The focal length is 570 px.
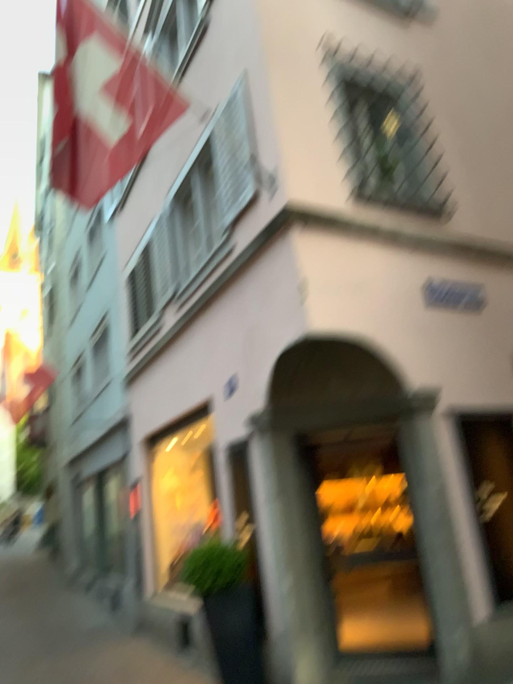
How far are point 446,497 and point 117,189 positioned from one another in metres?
3.35

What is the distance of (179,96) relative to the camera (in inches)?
189

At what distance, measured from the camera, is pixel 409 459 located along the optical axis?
186 inches

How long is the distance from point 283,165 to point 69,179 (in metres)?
1.69

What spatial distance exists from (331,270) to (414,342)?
0.93 meters

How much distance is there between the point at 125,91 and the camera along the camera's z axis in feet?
14.7

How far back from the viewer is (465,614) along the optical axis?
423 centimetres

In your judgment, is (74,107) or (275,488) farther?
(275,488)

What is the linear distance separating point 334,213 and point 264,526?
2.61 m

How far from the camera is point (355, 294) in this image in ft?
15.1

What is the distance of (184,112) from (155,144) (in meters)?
0.53

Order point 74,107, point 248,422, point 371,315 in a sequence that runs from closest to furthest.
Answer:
point 74,107 → point 371,315 → point 248,422

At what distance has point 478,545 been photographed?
4.48 metres

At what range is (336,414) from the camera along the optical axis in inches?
193

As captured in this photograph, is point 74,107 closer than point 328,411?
Yes

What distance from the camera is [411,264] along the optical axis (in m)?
4.92

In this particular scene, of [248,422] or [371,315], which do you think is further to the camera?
[248,422]

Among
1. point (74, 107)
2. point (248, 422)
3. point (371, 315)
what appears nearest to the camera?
point (74, 107)

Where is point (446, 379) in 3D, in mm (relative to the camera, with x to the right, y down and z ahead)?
(1587, 371, 4770)

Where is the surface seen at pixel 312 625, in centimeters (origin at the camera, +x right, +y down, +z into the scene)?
(46, 231, 456)

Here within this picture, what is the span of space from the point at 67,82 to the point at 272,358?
102 inches

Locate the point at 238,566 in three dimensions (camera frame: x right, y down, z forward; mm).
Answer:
(-144, 1910, 4730)

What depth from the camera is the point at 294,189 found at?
4672 millimetres
